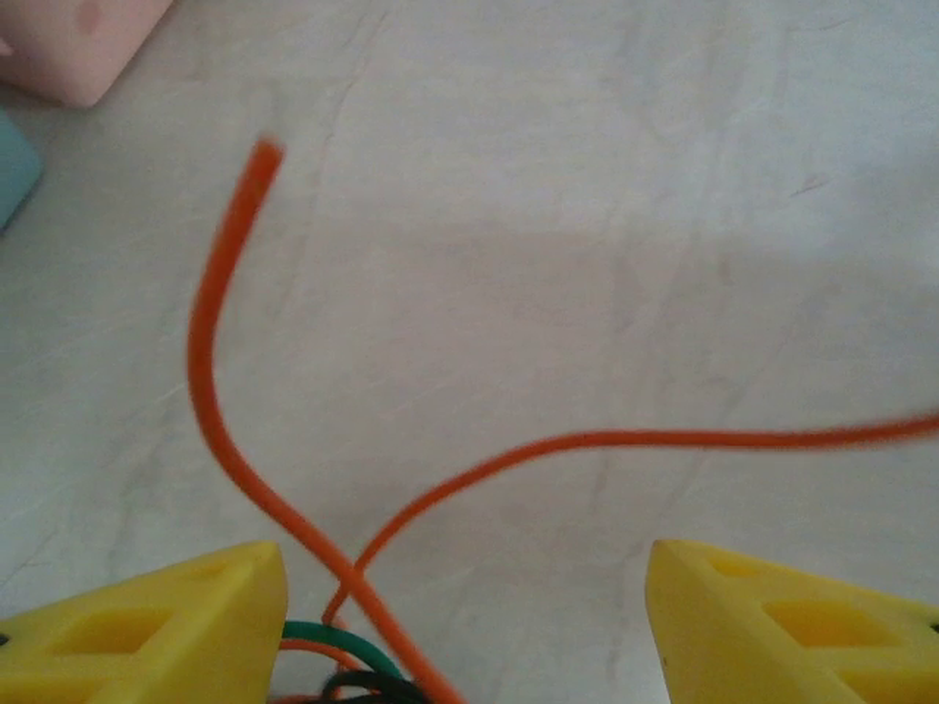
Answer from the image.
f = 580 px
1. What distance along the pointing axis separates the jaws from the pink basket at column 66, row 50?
9.3 cm
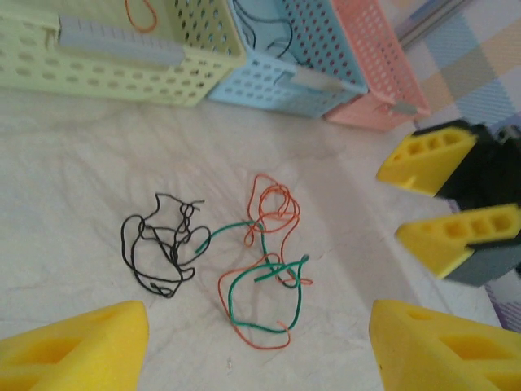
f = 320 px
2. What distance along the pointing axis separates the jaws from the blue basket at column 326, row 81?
29.8 cm
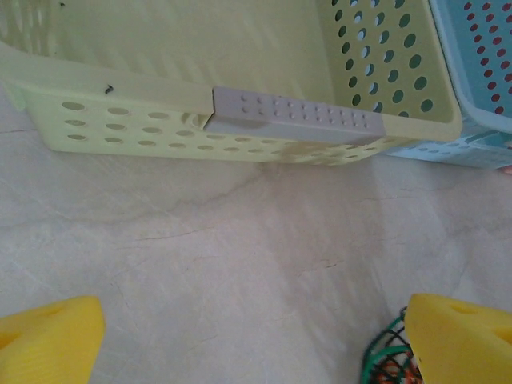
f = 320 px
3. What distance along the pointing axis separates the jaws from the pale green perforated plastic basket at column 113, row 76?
2.6 cm
